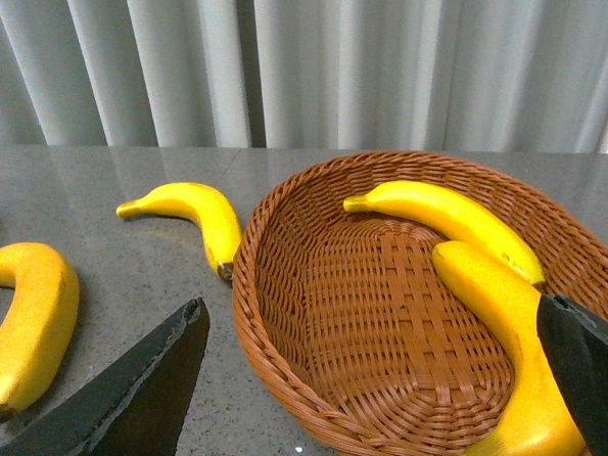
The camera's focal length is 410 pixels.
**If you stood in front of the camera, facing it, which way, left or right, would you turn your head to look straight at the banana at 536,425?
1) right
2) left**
2) left

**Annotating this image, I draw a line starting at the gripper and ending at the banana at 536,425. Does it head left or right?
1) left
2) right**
2) right

